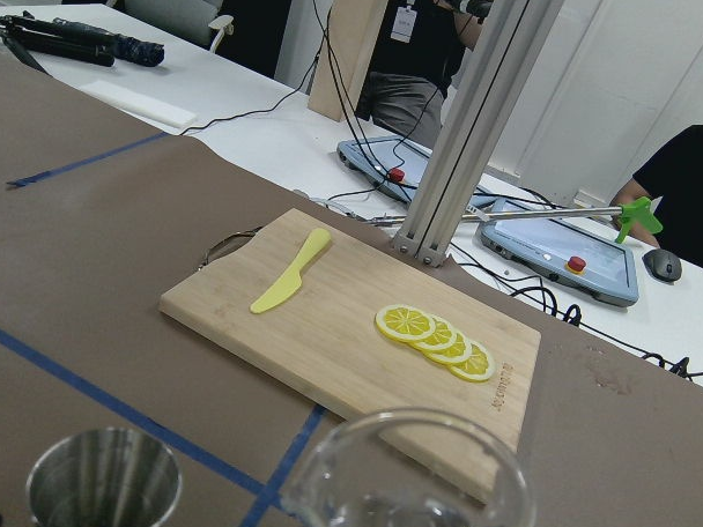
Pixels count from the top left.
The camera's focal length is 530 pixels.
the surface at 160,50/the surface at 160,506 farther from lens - The surface at 160,50.
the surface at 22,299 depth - 448 millimeters.
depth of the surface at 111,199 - 600 millimeters.
